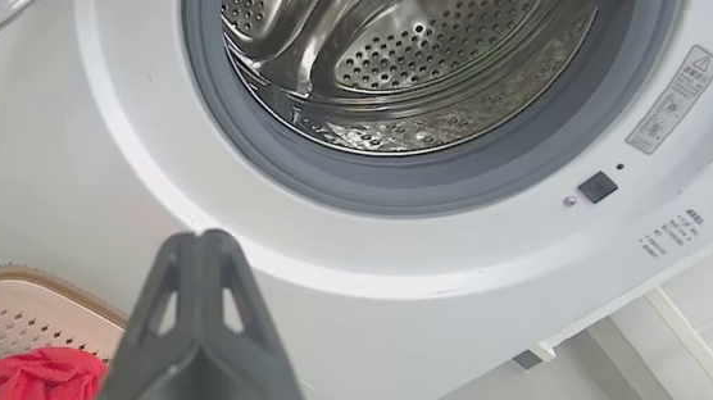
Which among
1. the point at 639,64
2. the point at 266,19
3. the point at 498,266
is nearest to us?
the point at 639,64

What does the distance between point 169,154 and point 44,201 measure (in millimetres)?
127

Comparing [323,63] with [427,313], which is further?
[323,63]

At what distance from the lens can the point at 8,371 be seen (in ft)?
1.656

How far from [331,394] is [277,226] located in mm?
216

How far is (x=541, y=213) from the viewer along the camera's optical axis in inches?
22.46

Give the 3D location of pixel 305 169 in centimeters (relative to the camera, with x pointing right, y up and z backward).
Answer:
(-4.5, 2.6, -53.9)

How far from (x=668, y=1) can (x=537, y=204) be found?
0.178 metres

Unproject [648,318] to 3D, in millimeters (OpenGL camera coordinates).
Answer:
(782, -326, -1893)

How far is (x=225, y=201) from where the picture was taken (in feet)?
1.805

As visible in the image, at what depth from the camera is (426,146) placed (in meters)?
0.579

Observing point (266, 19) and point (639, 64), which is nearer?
point (639, 64)

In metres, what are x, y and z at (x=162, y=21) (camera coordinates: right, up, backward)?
(-0.148, 0.138, -0.462)

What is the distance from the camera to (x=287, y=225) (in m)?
0.568

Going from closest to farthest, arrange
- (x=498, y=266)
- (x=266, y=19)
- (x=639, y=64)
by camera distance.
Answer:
1. (x=639, y=64)
2. (x=498, y=266)
3. (x=266, y=19)

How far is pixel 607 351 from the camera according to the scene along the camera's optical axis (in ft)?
6.106

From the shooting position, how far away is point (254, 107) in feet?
1.711

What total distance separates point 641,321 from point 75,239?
173.8 centimetres

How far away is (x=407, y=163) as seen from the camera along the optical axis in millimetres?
575

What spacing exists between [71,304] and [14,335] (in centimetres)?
6.5

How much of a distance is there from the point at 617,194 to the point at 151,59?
39.1 cm

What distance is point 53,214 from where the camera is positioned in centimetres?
53.4

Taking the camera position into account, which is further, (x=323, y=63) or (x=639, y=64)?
(x=323, y=63)
